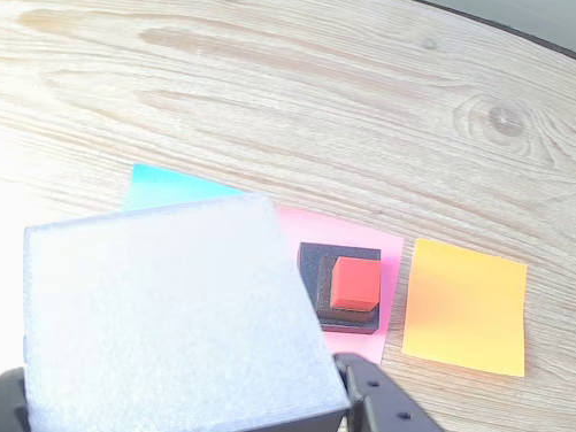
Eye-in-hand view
60 cm: is the spot at <404, 347> farther than that from the camera? True or false?
false

What's the depth to the spot at <308, 214> (centimetres)? Leave out the unit.
38.4

Tell me the distance from the viewpoint to the spot at <502, 375>. In centimetres, please. Leave out the unit.
34.9

How far from the camera would you say the spot at <528, 308> is (centimetres)? Leave out the unit.
36.0

I want to know how far the spot at <394, 321> is from the camera. In centimetres, please. Leave out the unit.
36.1

